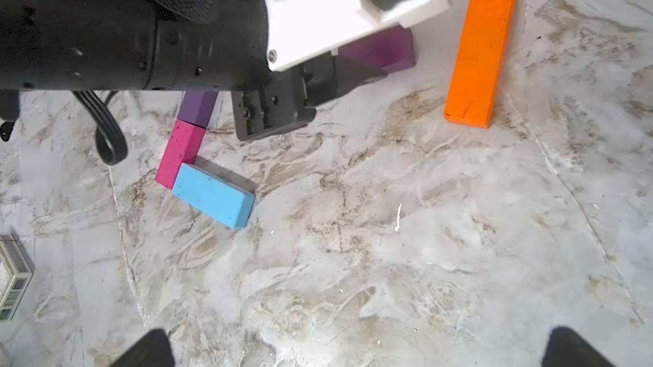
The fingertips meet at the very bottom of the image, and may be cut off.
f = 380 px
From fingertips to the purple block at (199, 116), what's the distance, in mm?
317 millimetres
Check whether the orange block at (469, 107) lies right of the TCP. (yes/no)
yes
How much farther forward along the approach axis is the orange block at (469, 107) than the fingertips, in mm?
165 millimetres
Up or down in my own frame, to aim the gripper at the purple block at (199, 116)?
down
